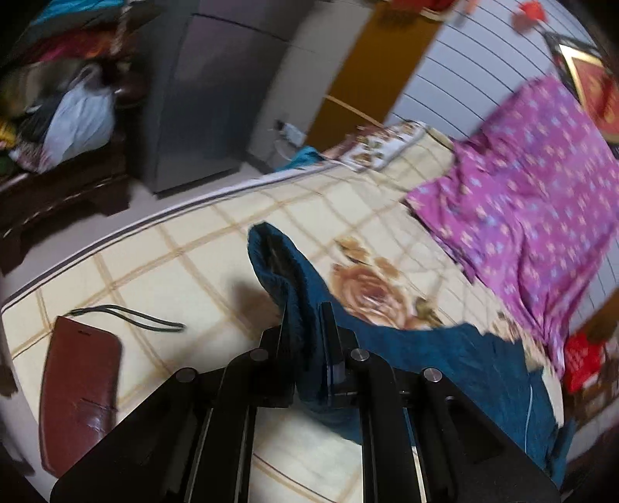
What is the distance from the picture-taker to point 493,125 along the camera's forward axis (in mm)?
636

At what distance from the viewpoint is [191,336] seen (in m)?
0.203

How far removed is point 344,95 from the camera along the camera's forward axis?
1017 millimetres

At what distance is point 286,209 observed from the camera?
40.3 cm

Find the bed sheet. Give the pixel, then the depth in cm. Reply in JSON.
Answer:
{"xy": [175, 271], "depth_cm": 24.0}

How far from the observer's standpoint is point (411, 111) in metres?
0.912

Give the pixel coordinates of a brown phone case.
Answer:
(81,386)

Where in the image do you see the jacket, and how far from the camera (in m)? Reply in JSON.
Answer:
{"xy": [464, 360], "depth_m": 0.269}

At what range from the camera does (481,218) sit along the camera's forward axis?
0.608m

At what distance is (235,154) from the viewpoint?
1261mm

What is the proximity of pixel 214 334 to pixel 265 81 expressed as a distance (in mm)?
1180

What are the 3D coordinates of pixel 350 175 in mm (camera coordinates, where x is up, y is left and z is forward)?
(196, -112, 570)

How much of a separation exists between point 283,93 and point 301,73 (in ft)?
0.577

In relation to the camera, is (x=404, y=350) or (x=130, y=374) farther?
(x=404, y=350)

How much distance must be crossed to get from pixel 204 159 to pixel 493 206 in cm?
127.0

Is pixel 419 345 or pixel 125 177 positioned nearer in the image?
pixel 419 345

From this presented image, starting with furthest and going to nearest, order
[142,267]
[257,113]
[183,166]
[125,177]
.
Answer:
[257,113], [183,166], [125,177], [142,267]

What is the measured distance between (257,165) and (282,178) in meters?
1.196

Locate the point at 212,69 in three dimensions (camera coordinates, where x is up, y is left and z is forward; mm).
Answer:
(686, 348, 643)

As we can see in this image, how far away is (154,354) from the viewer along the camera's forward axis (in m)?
0.173

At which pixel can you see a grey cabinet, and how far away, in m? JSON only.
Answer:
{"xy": [208, 96], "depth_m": 0.753}
